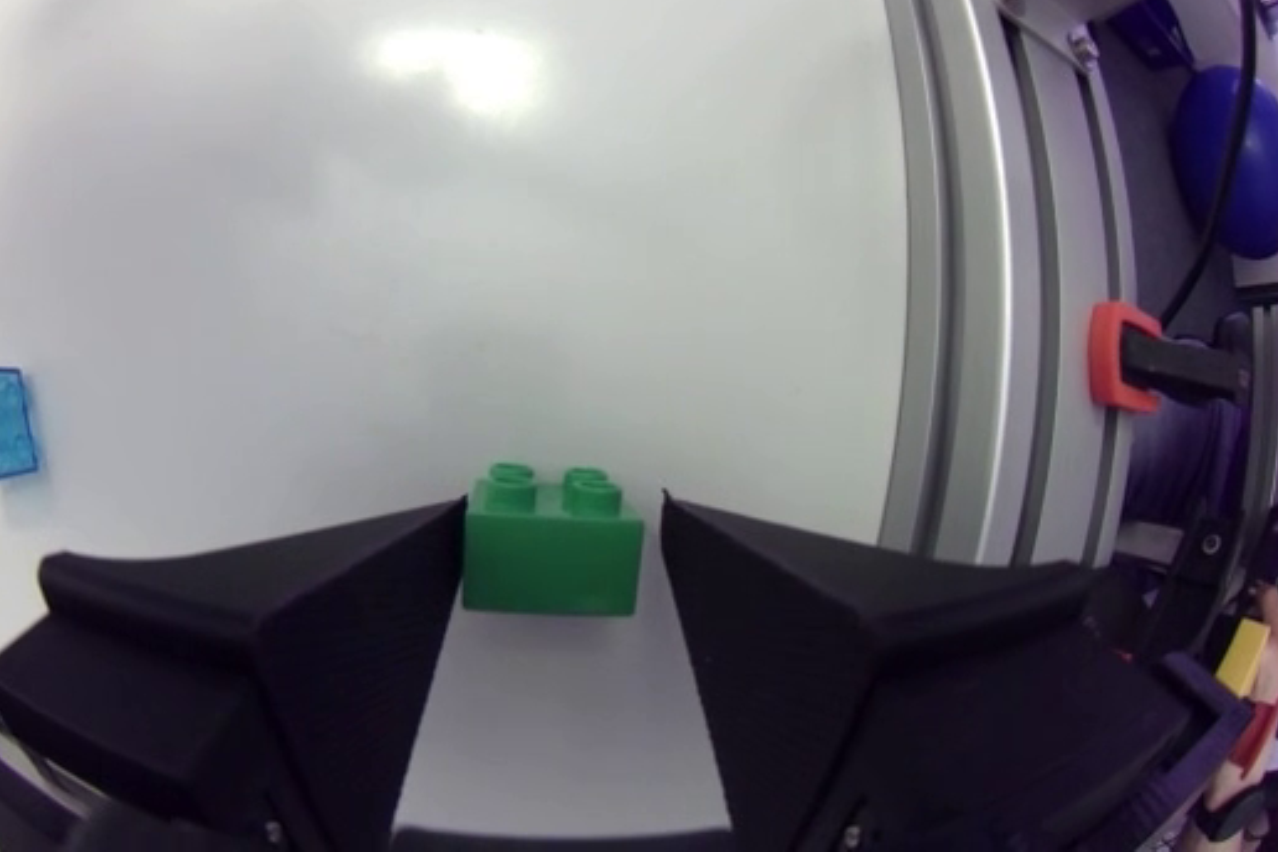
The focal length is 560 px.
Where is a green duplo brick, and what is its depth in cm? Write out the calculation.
Location: (551, 548)
Edges: (464, 535), (639, 546)
Size in pixels = √((639 - 464)² + (546 - 535)²) = 175 px
True size ≈ 3.0 cm
Distance from the camera = focal length · true size / size in pixels = 560 · 3.0 / 175 = 9.6 cm
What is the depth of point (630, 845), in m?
0.12
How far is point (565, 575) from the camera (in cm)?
9.2
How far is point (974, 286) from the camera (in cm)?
10.7
